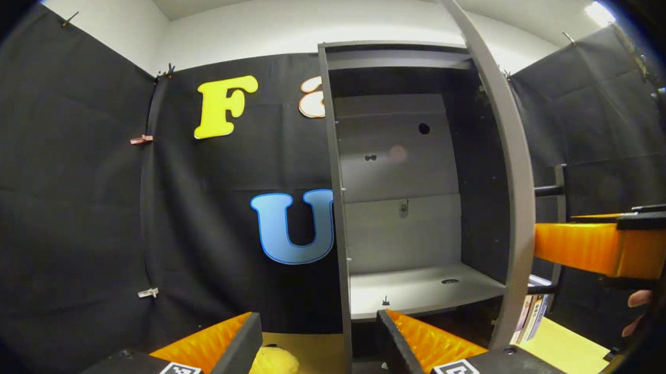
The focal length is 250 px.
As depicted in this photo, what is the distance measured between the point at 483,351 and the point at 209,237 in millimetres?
969

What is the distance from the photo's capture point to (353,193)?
2.389 feet

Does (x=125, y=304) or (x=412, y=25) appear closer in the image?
(x=125, y=304)

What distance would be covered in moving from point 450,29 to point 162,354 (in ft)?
5.792

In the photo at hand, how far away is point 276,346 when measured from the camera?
724 millimetres

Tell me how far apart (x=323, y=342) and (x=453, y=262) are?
0.576 meters

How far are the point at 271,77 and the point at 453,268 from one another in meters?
1.082

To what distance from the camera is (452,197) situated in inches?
27.91

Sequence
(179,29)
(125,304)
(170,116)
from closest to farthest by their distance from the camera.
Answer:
(125,304) → (170,116) → (179,29)

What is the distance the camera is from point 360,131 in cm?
74.9

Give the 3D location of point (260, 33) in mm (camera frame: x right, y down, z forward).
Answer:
(-364, -943, 1051)

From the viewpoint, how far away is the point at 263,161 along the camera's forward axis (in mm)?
911

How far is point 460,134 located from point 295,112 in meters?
0.627

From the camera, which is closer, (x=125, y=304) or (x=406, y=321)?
(x=406, y=321)

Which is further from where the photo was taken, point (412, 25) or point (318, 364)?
point (412, 25)

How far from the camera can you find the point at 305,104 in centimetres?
96.1

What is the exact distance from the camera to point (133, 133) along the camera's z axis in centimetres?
77.9

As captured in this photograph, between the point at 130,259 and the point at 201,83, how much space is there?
92.7cm

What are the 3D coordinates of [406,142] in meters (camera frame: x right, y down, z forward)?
(0.229, -0.156, 0.737)

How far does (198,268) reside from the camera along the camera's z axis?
84.6 cm

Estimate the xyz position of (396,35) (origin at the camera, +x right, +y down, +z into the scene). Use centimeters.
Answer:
(36.2, -94.4, 108.9)

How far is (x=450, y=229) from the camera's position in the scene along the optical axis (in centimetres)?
69.9

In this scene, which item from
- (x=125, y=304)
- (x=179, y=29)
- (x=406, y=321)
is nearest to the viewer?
(x=406, y=321)
